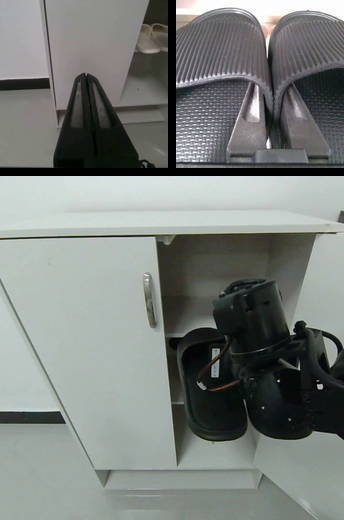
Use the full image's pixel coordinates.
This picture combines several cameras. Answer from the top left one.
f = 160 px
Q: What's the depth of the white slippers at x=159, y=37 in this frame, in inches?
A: 23.4in
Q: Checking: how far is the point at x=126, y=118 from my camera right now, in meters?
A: 0.743m
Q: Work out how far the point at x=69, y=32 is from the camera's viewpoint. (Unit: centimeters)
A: 40.0cm
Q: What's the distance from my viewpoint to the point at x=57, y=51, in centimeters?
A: 42.8cm
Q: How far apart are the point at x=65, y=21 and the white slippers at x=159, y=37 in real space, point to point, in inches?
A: 15.1in
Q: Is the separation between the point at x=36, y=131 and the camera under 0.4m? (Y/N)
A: N
